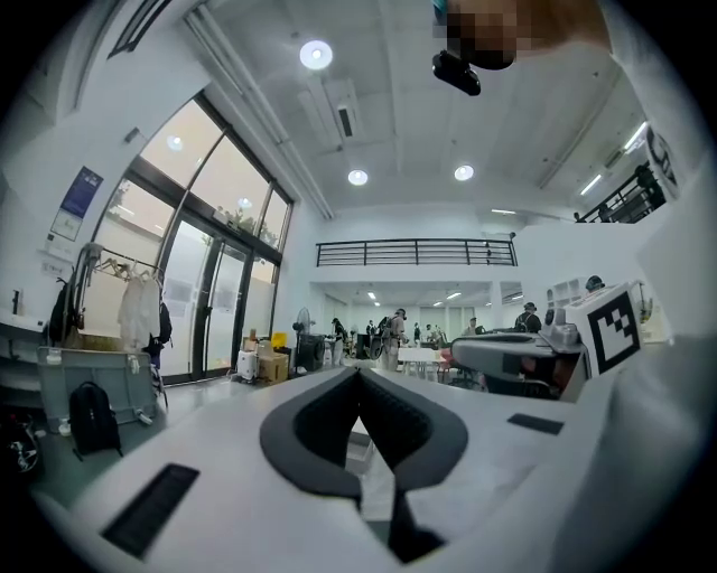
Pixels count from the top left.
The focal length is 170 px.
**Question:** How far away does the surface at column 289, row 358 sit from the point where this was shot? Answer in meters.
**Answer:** approx. 3.35 m

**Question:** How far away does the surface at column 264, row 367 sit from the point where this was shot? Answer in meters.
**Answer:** approx. 2.53 m

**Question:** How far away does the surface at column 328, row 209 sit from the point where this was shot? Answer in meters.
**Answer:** approx. 5.24 m

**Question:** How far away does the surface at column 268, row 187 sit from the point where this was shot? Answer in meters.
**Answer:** approx. 3.46 m

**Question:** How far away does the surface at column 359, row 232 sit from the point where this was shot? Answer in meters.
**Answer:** approx. 5.27 m

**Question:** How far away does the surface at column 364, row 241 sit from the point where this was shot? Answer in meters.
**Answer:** approx. 5.07 m

